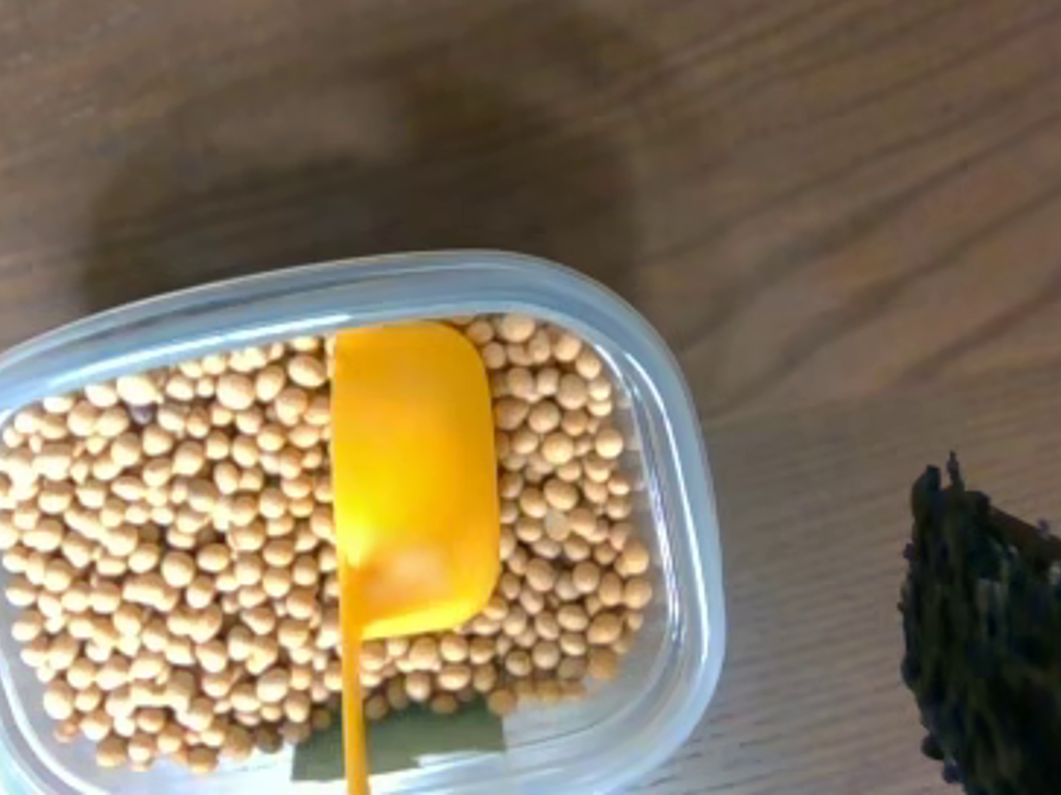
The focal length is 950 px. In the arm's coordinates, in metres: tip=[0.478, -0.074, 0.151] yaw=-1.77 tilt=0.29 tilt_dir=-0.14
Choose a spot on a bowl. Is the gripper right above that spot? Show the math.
Bowl: pixel (586, 746)
Going straight down, the gripper lands at: (408, 371)
Offset right in the picture ≈ 0.039 m
Offset up in the picture ≈ -0.082 m
Picture right, in the arm's axes = (cos(yaw), sin(yaw)) = (cos(-1.77), sin(-1.77)) = (-0.198, -0.980)
Picture up, in the arm's axes = (-sin(yaw), cos(yaw)) = (0.980, -0.198)
Move = offset right * picture right + offset up * picture up = 0.039 * (-0.198, -0.980) + (-0.082) * (0.980, -0.198) = (-0.088, -0.022) m
New position = tip + move = (0.478, -0.074) + (-0.088, -0.022) = (0.390, -0.096) m
Distance to move = sqrt((-0.088)^2 + (-0.022)^2) = 0.091 m
Lined up (within 0.02 m)? 0.091 >= 0.02, so no
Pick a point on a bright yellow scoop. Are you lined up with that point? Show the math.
Bright yellow scoop: pixel (410, 410)
Going straight down, the gripper lands at: (408, 371)
Offset right in the picture ≈ 0.001 m
Offset up in the picture ≈ -0.008 m
Picture right, in the arm's axes = (cos(yaw), sin(yaw)) = (cos(-1.77), sin(-1.77)) = (-0.198, -0.980)
Picture up, in the arm's axes = (-sin(yaw), cos(yaw)) = (0.980, -0.198)
Move = offset right * picture right + offset up * picture up = 0.001 * (-0.198, -0.980) + (-0.008) * (0.980, -0.198) = (-0.008, 0.001) m
New position = tip + move = (0.478, -0.074) + (-0.008, 0.001) = (0.470, -0.073) m
Distance to move = sqrt((-0.008)^2 + 0.001^2) = 0.008 m
Lined up (within 0.02 m)? 0.008 < 0.02, so yes
